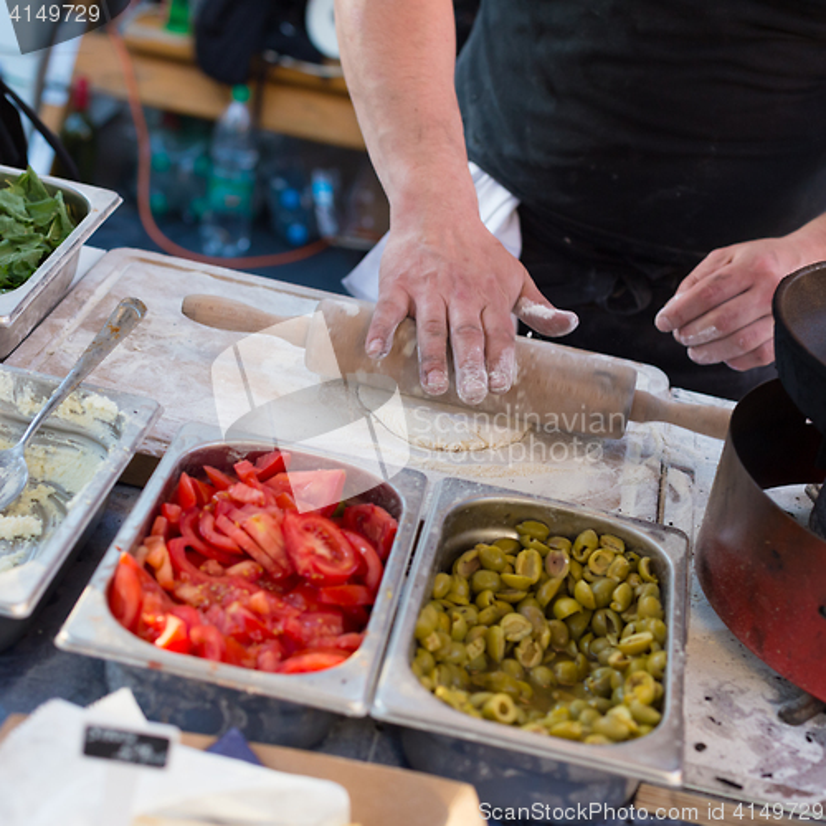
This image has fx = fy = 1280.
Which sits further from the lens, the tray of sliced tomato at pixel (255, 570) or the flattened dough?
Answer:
The flattened dough
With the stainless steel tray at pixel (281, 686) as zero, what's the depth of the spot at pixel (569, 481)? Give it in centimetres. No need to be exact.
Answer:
24 centimeters
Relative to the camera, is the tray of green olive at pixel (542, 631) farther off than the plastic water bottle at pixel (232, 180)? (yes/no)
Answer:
No
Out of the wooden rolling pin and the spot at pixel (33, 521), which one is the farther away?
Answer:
The wooden rolling pin
